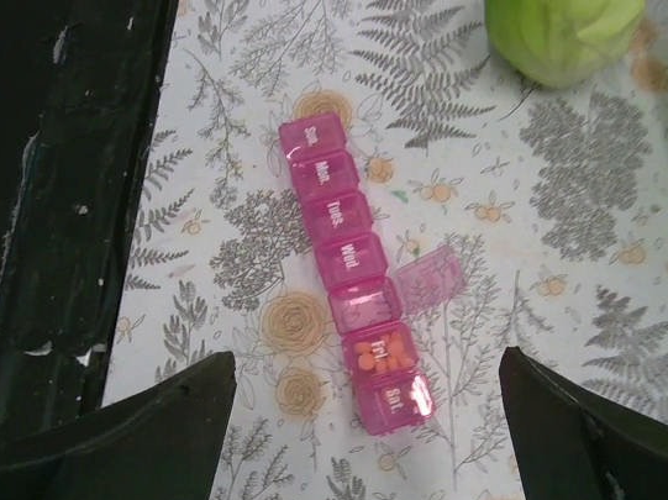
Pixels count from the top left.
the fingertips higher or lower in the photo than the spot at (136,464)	Higher.
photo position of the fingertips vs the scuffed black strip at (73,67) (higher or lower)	Lower.
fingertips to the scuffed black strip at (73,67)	33.9 centimeters.
